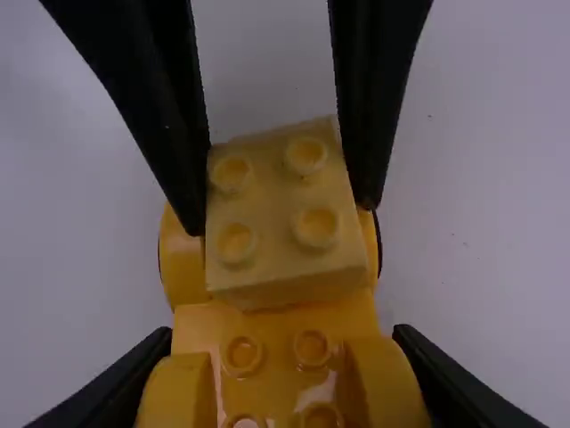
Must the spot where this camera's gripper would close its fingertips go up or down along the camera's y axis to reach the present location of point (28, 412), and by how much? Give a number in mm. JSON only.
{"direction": "down", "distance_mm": 20}

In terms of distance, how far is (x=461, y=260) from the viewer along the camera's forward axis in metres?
0.12

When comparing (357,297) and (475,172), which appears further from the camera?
(475,172)

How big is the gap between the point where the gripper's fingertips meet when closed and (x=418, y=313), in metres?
0.04

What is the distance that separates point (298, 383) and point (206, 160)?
0.06 m

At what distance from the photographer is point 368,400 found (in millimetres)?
64

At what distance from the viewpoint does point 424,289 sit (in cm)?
11.2

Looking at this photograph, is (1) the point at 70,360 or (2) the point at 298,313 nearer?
(2) the point at 298,313

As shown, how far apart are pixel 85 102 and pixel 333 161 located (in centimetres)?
15.2

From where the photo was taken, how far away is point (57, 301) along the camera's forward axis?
0.382 feet

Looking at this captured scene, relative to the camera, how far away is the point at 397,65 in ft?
0.20

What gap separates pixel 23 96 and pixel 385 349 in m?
0.21

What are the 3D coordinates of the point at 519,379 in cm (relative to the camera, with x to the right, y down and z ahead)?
(6.5, 4.5, 9.6)

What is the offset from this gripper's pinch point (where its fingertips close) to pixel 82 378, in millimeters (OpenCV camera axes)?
(-61, 13, 8)

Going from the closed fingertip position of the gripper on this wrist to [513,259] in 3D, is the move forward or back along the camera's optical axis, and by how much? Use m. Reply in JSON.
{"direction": "forward", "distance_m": 0.021}

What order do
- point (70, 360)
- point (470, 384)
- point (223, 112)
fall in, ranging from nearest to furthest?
point (470, 384) → point (70, 360) → point (223, 112)

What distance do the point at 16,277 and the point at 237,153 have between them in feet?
0.33

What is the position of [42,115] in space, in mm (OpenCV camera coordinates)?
(-120, -50, 170)

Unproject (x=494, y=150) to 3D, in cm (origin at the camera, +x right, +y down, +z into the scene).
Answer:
(8.6, -2.8, 14.2)

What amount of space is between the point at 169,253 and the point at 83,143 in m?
0.10

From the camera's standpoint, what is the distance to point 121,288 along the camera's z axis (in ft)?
0.39

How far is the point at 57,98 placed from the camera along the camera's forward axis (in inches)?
6.97

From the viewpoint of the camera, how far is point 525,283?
111 mm

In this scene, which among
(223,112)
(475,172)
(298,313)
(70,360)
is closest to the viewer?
(298,313)

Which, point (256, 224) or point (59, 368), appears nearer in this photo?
point (256, 224)

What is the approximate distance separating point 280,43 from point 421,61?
7.6 centimetres

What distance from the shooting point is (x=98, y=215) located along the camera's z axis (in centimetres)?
13.5
